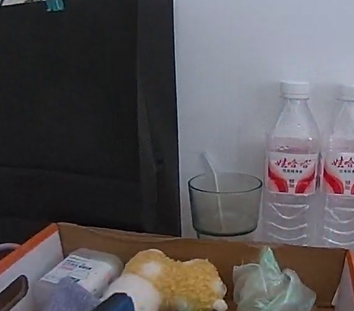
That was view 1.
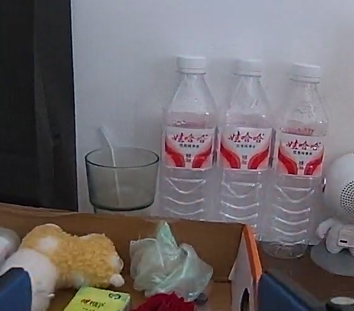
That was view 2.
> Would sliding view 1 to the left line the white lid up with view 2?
Yes.
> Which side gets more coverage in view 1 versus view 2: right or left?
Left.
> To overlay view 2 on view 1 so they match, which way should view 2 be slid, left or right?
Right.
